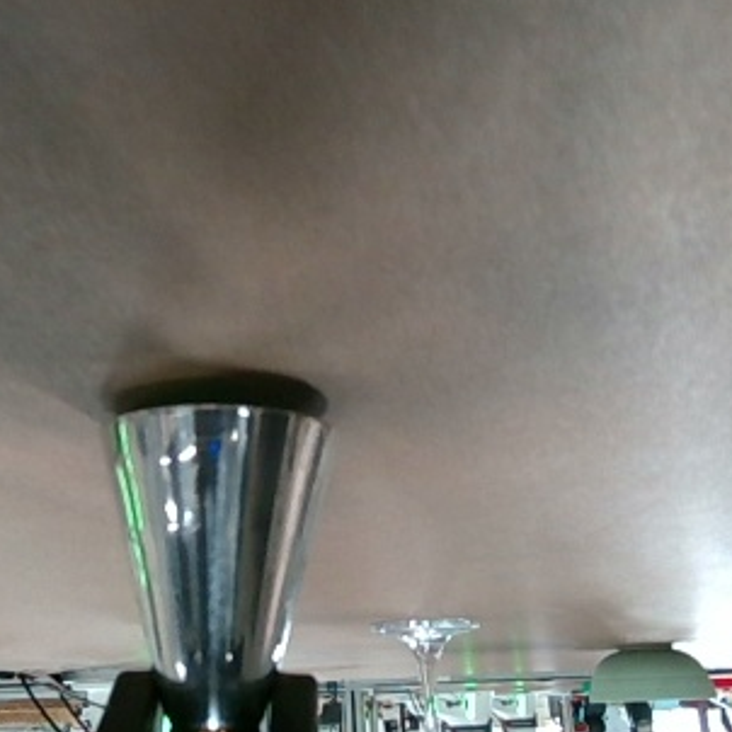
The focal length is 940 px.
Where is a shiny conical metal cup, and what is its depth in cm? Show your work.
Location: (219, 481)
Opposite edges: (220, 405), (220, 728)
Size in pixels = 728 - 405 = 323 px
Real size ~ 4.8 cm
Depth = focal length * real size / size in pixels = 940 * 4.8 / 323 = 14.0 cm
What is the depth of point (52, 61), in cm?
7.5
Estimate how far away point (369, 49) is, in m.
0.074
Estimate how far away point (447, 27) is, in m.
0.072
